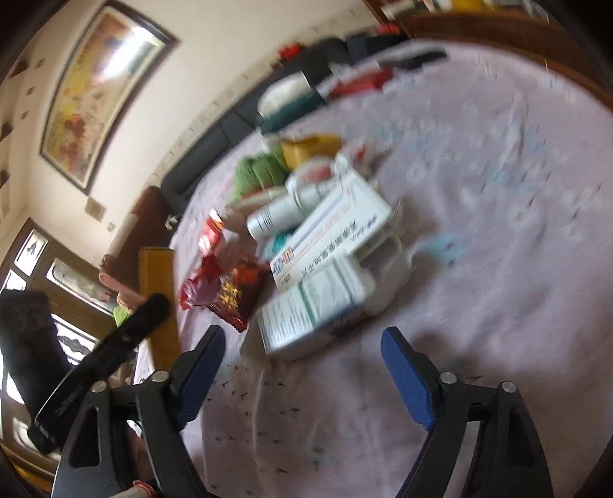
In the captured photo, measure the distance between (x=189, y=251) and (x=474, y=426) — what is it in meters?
0.502

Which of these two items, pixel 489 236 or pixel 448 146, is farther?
pixel 448 146

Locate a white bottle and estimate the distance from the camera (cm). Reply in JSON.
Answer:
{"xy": [280, 214], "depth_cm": 22.1}

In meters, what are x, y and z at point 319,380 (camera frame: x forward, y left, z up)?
(0.146, -0.012, -0.078)

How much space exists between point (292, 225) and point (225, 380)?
0.543ft

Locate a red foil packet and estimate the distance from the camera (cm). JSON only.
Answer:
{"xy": [234, 294], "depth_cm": 21.6}

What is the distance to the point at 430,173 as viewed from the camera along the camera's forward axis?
17.3 cm

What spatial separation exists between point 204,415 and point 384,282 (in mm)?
213

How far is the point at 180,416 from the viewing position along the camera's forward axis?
6.3cm

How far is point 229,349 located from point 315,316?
4.96 inches

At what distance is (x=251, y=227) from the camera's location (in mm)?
235

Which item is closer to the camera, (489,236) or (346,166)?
(489,236)

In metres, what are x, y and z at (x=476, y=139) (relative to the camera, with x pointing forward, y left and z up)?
(0.153, -0.165, 0.120)

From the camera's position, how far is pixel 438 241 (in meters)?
0.142

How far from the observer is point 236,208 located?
0.933ft

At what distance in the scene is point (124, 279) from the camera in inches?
54.54

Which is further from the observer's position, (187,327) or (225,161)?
(225,161)

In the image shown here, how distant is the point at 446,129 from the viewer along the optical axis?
182 mm

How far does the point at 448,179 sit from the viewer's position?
15.8 cm
